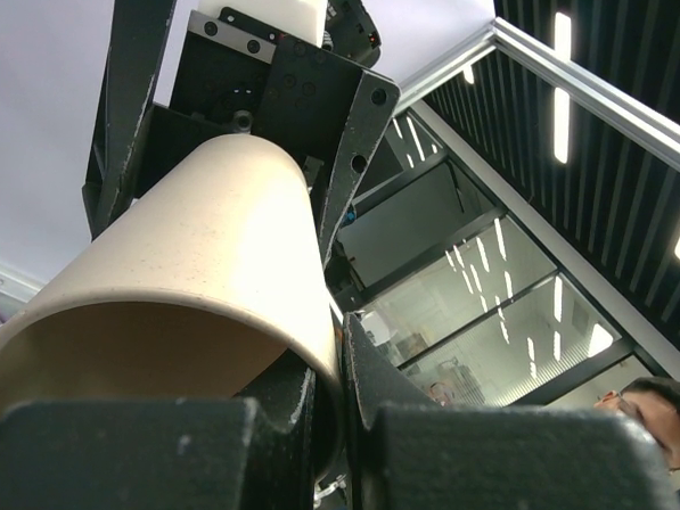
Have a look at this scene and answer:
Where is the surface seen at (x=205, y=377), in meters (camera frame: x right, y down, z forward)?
(-0.045, 0.041, 0.148)

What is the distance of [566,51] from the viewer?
267.4 centimetres

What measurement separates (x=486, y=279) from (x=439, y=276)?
0.490 metres

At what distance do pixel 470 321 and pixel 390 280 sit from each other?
0.953 metres

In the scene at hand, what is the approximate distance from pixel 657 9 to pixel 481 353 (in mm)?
3126

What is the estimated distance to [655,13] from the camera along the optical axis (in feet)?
7.156

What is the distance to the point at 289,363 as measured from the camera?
0.318ft

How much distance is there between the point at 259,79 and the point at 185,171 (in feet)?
0.295

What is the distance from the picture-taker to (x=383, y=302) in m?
4.921

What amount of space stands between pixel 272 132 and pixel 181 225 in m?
0.121

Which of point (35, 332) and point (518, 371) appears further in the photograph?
point (518, 371)

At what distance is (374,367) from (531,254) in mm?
4792

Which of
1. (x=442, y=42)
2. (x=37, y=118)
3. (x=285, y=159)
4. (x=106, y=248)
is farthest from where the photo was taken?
(x=442, y=42)

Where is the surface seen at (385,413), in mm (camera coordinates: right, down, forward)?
(4, 14, 40)

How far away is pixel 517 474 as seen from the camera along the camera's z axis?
3.1 cm

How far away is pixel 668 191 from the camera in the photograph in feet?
9.271

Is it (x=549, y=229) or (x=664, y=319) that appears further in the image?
(x=549, y=229)

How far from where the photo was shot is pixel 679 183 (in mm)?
2721

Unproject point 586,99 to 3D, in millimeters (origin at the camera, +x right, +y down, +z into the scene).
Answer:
(357, -225, 646)

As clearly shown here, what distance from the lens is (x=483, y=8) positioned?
0.754 meters

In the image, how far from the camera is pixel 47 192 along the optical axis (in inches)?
26.21

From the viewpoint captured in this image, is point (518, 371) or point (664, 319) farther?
point (518, 371)

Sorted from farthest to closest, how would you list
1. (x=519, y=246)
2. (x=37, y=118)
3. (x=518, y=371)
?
(x=519, y=246) > (x=518, y=371) > (x=37, y=118)
